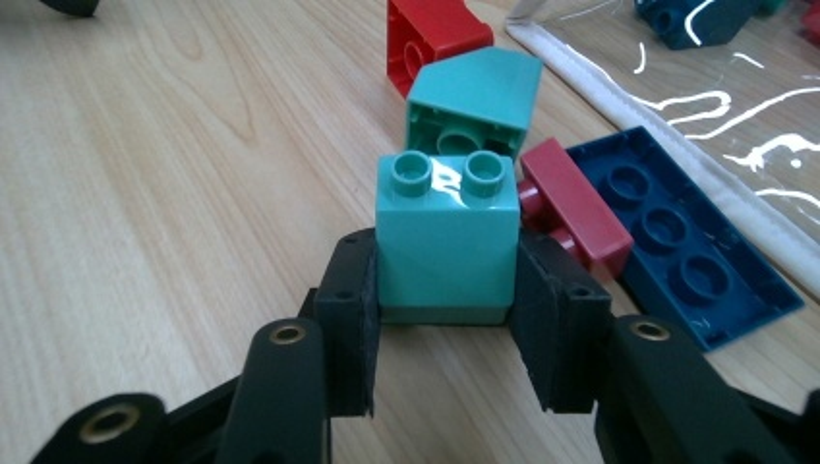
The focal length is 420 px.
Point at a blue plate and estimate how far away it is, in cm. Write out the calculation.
Location: (677, 240)
Endpoints: (576, 146), (747, 331)
Size in pixels = sqrt((747 - 576)^2 + (331 - 146)^2) = 252 px
Actual size ≈ 6.3 cm
Depth = focal length * actual size / size in pixels = 420 * 6.3 / 252 = 10.5 cm
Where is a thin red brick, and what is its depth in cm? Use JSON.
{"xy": [577, 207], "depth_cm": 9.7}
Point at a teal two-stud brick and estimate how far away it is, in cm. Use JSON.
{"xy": [445, 240], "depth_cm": 8.3}
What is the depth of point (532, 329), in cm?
7.8
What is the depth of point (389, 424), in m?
0.097
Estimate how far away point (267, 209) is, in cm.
12.5
